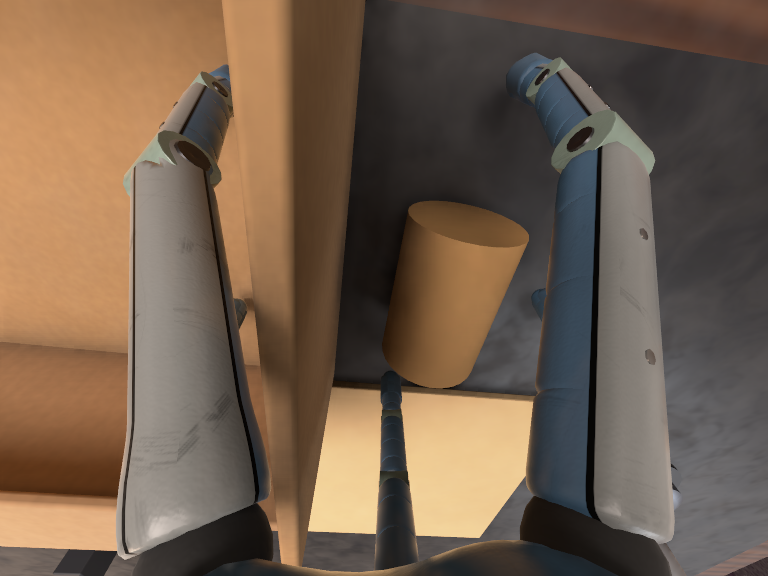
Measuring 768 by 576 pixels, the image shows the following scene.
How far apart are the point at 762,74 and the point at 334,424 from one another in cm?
34.8

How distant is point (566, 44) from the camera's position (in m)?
0.138

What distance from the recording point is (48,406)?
187mm

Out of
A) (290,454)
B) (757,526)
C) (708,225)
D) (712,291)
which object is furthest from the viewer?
(757,526)

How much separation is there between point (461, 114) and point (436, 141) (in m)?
0.017

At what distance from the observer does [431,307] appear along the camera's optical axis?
147 millimetres

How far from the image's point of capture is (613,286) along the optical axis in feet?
0.143

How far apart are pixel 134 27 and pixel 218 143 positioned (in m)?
0.104

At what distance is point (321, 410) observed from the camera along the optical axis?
0.155 m

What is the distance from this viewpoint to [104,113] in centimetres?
14.4

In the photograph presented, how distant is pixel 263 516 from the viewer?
3.9 cm

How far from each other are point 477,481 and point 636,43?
0.385 meters

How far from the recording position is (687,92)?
0.486ft

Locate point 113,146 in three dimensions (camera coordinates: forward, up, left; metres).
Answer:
(0.152, 0.071, 0.135)

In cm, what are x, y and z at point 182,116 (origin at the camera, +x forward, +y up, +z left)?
(7.3, 4.2, 4.9)

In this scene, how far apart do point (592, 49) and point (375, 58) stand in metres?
0.099

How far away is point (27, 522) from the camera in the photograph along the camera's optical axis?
0.136 meters

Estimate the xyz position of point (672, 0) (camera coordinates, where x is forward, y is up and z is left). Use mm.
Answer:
(130, 123, -124)

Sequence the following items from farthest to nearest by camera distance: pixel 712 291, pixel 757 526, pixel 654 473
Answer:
pixel 757 526 → pixel 712 291 → pixel 654 473

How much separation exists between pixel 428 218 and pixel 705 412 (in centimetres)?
35.2

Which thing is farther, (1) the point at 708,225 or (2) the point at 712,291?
(2) the point at 712,291

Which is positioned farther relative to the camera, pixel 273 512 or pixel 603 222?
pixel 273 512
